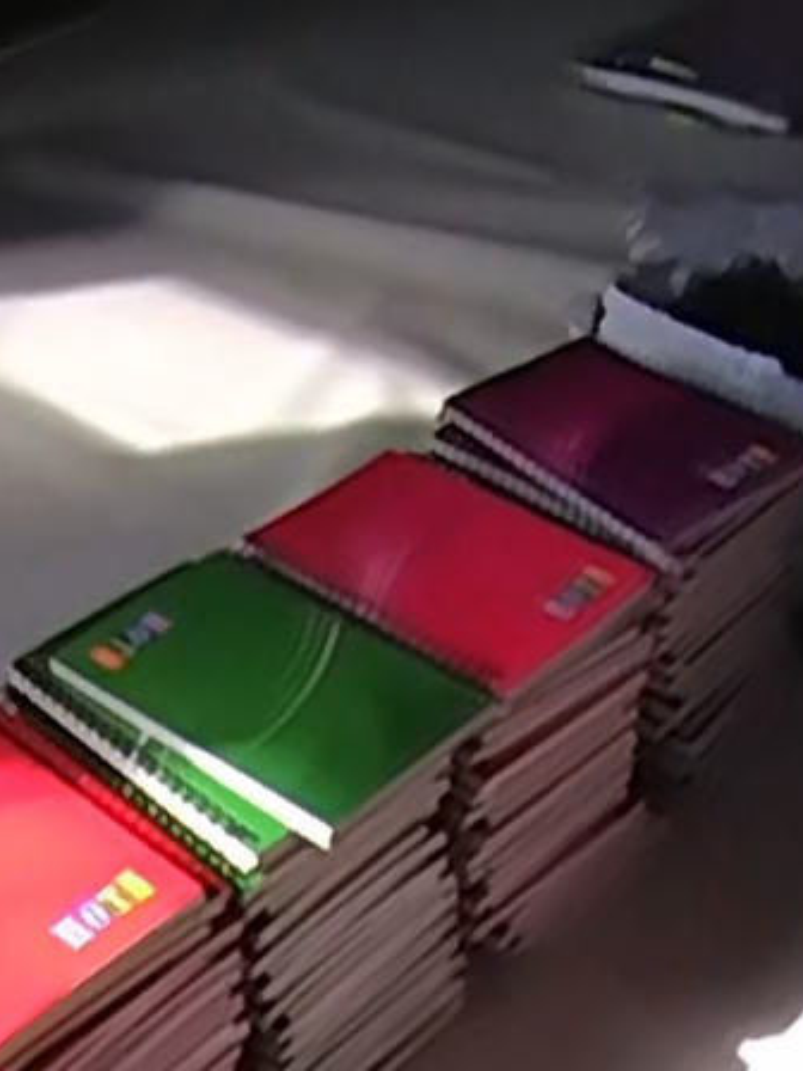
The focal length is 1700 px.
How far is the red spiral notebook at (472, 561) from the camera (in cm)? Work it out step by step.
Opposite edges: (244, 538), (652, 589)
Physical span ≈ 15.0 cm
Apparent span = √((652 - 244)² + (589 - 538)²) = 411 px
Distance from the camera = focal length × physical span / apparent span = 1700 × 15.0 / 411 = 62.0 cm
